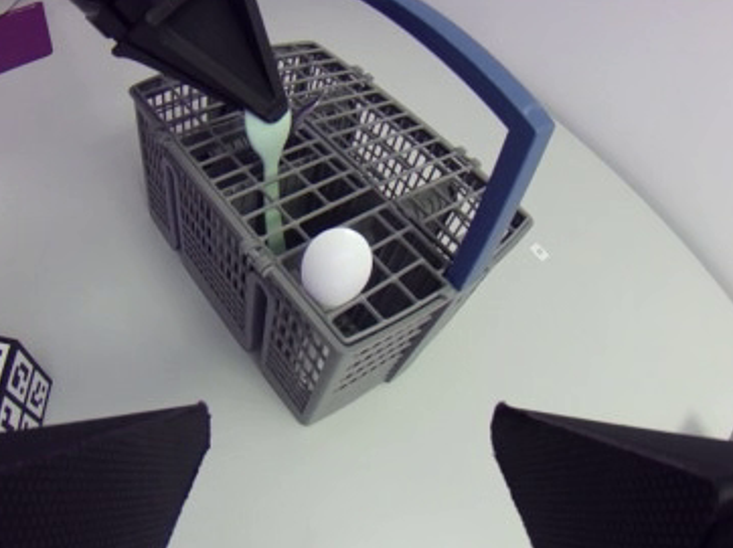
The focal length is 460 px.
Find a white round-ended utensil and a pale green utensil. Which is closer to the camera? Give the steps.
White round-ended utensil: at (337, 263), depth ≈ 17.3 cm
Pale green utensil: at (268, 160), depth ≈ 21.0 cm
Depths: 17.3 < 21.0
Closer to the camera: white round-ended utensil
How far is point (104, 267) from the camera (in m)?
0.303
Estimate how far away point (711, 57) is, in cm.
37.6
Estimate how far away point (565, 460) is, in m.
0.069
